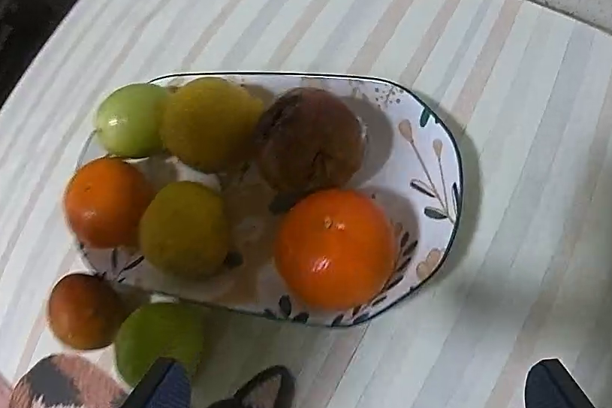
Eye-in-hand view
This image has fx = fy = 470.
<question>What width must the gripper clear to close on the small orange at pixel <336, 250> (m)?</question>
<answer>Just about 0.062 m.</answer>
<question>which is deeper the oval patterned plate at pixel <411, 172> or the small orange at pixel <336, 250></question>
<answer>The oval patterned plate, I'd say.</answer>
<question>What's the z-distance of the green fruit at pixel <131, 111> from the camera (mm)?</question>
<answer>Its depth is about 274 mm.</answer>
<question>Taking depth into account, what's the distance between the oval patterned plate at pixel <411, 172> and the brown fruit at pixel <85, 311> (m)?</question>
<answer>Estimated: 0.227 m.</answer>
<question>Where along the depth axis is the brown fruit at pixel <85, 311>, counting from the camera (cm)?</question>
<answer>Roughly 26.1 cm.</answer>
